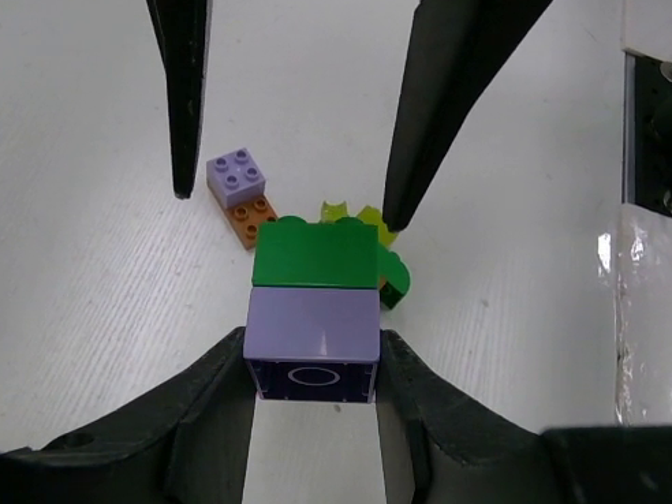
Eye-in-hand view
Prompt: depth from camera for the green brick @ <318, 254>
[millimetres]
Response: Around 135 millimetres.

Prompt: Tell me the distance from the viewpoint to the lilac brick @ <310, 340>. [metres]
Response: Maybe 0.122 metres.

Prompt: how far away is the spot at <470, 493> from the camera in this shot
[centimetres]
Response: The depth is 4.6 centimetres.

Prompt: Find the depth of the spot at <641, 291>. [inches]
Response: Depth: 17.5 inches.

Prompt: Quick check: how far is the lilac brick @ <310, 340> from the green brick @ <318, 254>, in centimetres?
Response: Estimated: 2.4 centimetres.

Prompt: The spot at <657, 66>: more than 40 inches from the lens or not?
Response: No.

